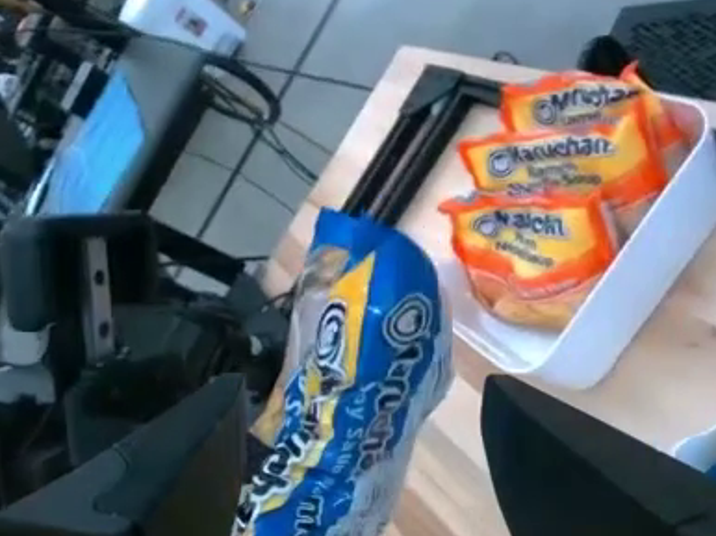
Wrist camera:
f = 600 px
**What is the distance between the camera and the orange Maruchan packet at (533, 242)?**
Seen from the camera, the orange Maruchan packet at (533, 242) lies at a depth of 15.8 in.

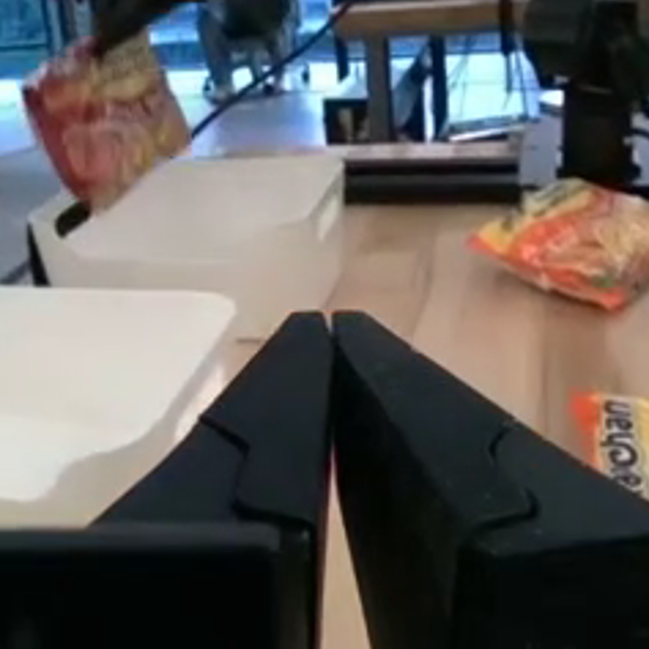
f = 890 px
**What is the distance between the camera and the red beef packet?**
Seen from the camera, the red beef packet lies at a depth of 22.4 in.

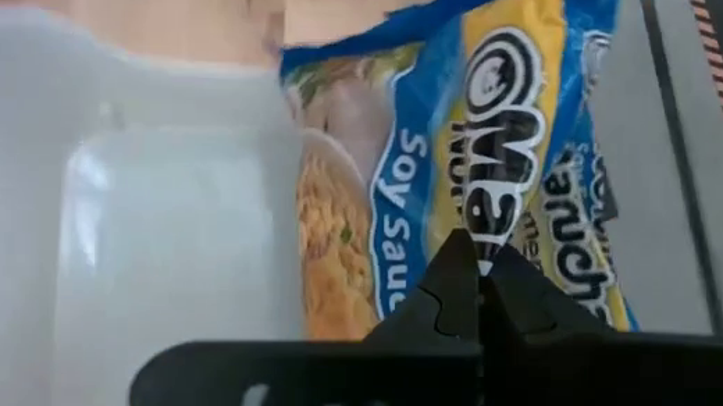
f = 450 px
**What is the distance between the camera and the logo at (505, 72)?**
Seen from the camera, the logo at (505, 72) lies at a depth of 3.7 in.

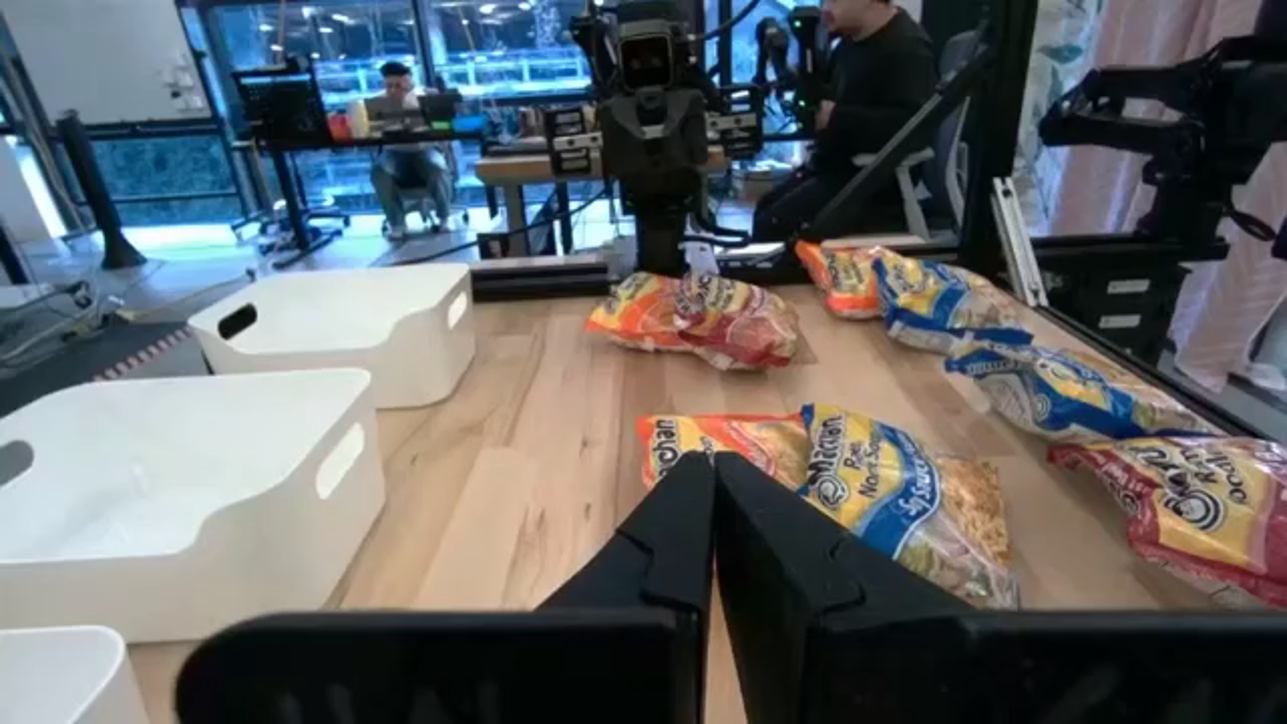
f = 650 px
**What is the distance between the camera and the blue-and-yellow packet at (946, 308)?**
Seen from the camera, the blue-and-yellow packet at (946, 308) lies at a depth of 22.4 in.

